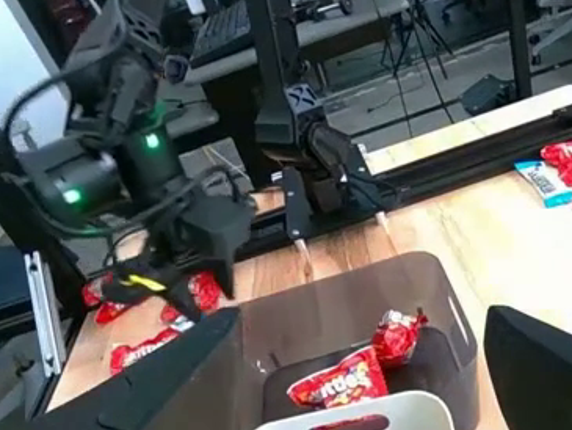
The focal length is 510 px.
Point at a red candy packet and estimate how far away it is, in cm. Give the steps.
Pixel: (347, 383)
Edges: (292, 398), (380, 369)
Size in pixels = √((380 − 292)² + (398 − 369)²) = 93 px
Real size ≈ 7.6 cm
Depth = focal length × real size ÷ size in pixels = 510 × 7.6 ÷ 93 = 41.7 cm
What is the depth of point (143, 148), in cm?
43.9
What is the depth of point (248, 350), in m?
0.46
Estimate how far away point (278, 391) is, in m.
0.46
